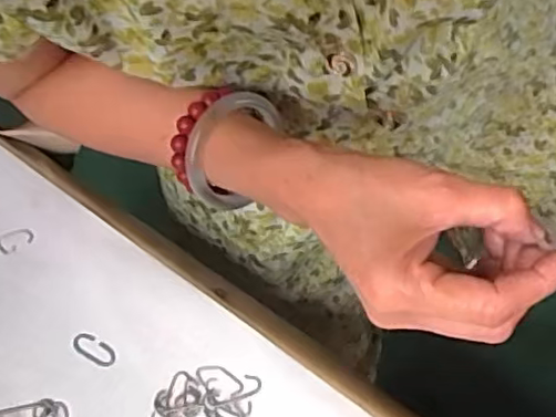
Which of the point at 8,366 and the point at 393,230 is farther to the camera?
the point at 8,366

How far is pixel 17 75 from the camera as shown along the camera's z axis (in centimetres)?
40.4

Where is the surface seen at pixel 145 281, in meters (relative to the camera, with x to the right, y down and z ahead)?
(-0.083, 0.046, 0.442)

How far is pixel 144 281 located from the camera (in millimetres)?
442

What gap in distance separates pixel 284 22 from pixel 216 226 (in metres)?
0.235

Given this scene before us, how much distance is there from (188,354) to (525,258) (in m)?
0.218

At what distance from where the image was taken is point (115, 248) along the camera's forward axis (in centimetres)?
45.1

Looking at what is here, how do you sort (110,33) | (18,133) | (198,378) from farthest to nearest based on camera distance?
(18,133), (198,378), (110,33)

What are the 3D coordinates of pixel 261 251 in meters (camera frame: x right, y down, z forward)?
(-0.012, 0.033, 0.538)

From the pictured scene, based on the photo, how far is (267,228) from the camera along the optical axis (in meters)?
0.521

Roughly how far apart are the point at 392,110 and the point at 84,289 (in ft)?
0.745

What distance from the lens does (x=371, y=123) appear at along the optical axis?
0.468 meters

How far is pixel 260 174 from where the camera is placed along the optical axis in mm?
341

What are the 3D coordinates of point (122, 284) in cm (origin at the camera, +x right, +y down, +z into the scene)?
(-9.8, 4.9, 44.5)

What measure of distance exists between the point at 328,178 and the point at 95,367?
0.216 m

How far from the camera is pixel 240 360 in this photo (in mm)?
428

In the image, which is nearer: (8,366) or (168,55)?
(168,55)

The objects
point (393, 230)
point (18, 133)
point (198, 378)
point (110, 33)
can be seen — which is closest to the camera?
point (393, 230)

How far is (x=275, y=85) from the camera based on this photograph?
40.5 cm

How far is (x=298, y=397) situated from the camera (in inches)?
16.65

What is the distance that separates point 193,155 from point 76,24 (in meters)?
0.085

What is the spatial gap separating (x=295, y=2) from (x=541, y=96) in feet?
1.094

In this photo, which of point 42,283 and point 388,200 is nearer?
point 388,200
